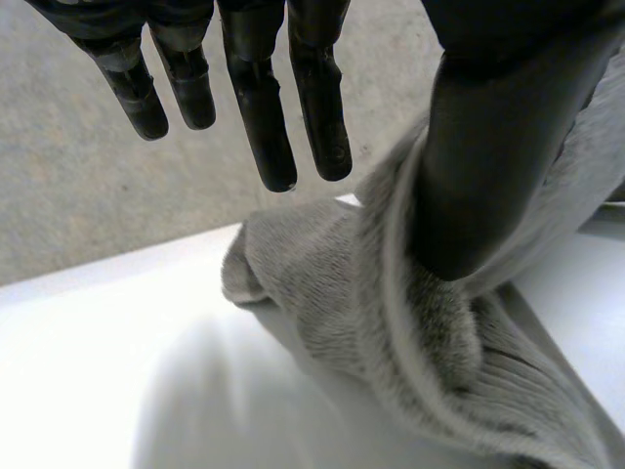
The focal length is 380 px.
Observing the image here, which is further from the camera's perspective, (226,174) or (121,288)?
(226,174)

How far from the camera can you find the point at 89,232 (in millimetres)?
589

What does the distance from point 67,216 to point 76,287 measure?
0.574 ft

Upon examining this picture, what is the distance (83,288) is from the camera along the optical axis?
44.3 centimetres

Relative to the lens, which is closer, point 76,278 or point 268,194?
point 76,278

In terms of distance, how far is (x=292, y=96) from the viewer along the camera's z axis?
658 millimetres

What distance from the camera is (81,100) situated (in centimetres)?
55.2

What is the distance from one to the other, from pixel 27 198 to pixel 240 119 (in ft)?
1.11

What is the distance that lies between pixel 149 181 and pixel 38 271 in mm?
212

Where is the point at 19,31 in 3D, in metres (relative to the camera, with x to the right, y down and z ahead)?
(-0.397, -0.278, 0.513)

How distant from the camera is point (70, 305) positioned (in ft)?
1.27

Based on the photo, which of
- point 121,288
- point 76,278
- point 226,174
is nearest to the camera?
point 121,288

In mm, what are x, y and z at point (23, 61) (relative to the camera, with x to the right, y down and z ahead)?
(-396, -242, 520)

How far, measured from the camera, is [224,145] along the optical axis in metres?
0.64

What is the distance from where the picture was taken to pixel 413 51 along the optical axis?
72.4 centimetres

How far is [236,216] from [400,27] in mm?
461

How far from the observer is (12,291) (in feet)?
1.67

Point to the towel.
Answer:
(391,353)
